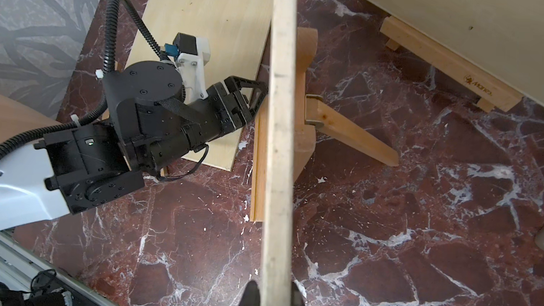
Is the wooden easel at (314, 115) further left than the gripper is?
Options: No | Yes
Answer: No
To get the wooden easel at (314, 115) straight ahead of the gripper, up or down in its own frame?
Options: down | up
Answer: up
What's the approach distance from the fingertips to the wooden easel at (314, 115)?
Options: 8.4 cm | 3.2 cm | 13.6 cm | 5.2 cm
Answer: 13.6 cm
